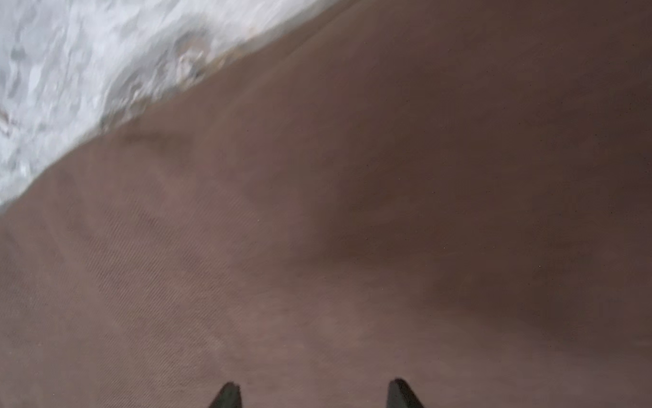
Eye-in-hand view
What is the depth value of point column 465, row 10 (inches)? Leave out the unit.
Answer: 4.3
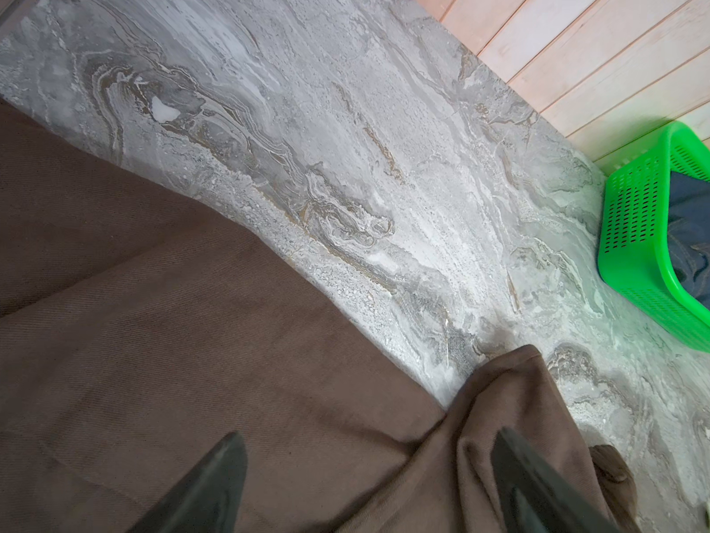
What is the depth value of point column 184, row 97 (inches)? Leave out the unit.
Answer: 10.5
